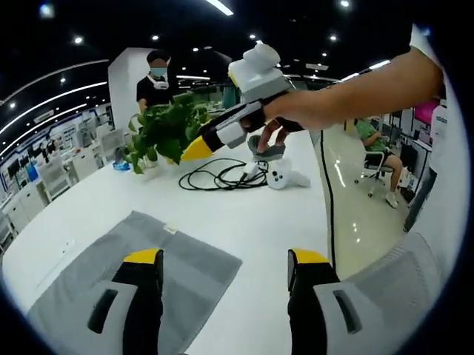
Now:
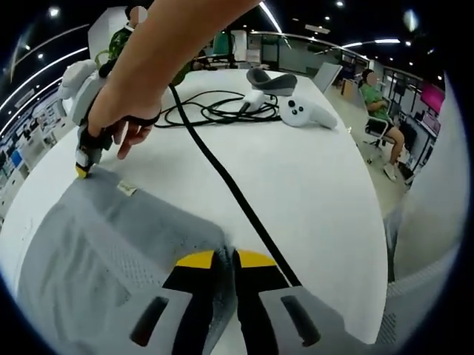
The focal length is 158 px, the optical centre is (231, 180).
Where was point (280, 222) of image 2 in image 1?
[254, 249]
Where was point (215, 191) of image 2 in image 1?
[222, 234]
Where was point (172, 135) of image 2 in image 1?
[194, 197]
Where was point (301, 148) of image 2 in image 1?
[277, 206]
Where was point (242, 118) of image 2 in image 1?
[241, 186]
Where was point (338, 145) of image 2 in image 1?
[306, 200]
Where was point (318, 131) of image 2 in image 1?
[295, 190]
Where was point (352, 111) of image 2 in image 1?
[355, 145]
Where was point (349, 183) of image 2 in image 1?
[305, 227]
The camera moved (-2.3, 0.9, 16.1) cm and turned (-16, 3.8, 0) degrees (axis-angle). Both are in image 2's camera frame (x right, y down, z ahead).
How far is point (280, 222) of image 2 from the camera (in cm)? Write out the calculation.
Match in image 1: (254, 249)
Lens distortion: too large to triangulate
Depth by eye ≈ 14.3 cm
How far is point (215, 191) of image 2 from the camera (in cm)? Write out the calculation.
Match in image 1: (222, 234)
Lens distortion: small
Without the rotation = (222, 234) rotated by (16, -3.8, 0) degrees = (212, 188)
Shift in x = 212 - 215 = -3 px, too small to triangulate
Depth by eye ≈ 17.2 cm
